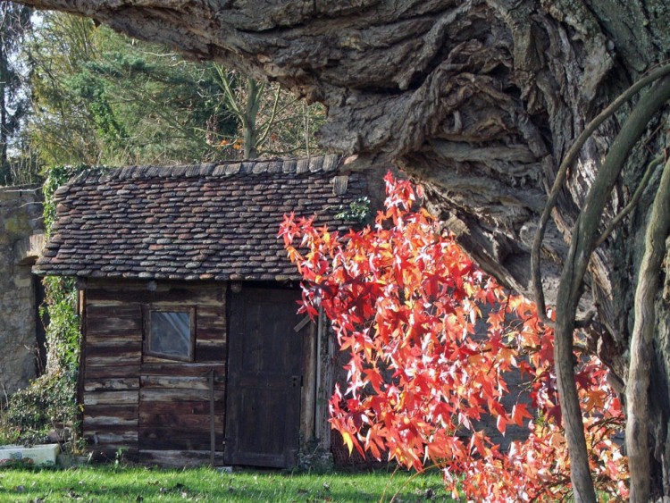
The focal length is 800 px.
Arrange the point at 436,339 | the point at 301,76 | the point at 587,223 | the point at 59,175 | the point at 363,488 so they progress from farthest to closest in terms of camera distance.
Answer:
the point at 59,175 > the point at 363,488 > the point at 436,339 > the point at 301,76 > the point at 587,223

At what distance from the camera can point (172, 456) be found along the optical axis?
37.8 feet

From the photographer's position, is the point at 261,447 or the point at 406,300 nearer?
the point at 406,300

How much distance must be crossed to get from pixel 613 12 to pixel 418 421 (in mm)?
2023

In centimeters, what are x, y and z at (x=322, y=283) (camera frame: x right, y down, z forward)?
(-6, 16, 402)

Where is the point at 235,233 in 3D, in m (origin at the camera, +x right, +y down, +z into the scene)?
(-1.45, -0.26, 11.70)

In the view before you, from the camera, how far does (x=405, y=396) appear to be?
354cm

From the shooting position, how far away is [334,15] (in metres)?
2.25

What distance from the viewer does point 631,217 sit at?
2049 millimetres

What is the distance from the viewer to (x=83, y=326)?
1207cm

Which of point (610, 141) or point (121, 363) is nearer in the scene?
point (610, 141)

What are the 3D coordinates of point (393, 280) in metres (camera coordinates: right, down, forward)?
(0.30, 0.15, 4.08)

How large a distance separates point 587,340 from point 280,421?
31.3ft

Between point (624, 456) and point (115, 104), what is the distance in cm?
2017

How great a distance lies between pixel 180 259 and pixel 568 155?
31.7 ft

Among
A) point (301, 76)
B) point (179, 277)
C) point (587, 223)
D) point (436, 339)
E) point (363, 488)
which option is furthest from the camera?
point (179, 277)

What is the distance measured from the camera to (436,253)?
3.93m

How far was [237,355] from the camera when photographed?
38.2ft

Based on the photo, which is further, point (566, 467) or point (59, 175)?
point (59, 175)

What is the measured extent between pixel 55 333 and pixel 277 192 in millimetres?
4295

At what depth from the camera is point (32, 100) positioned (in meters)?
24.8

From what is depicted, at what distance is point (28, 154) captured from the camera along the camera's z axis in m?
21.9

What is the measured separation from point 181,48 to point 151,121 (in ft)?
61.7
